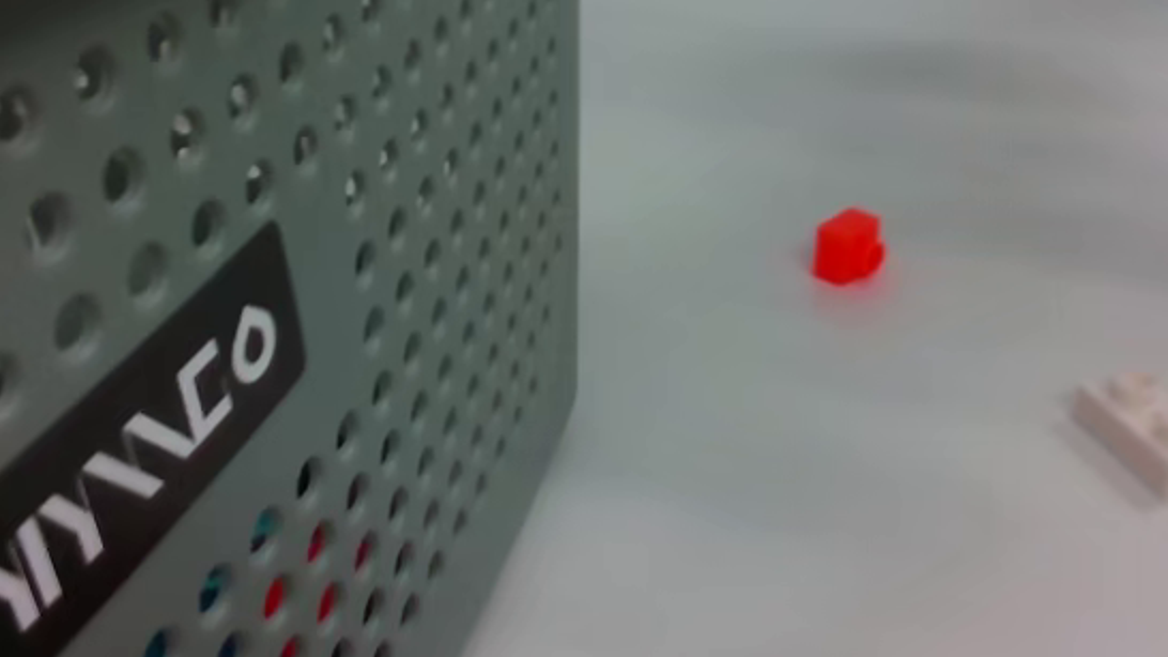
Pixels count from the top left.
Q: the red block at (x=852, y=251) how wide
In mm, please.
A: 18 millimetres
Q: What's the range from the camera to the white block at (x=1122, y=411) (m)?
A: 0.283 metres
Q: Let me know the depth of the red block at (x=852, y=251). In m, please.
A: 0.349 metres
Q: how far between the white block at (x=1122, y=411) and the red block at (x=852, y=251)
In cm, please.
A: 8.4 centimetres
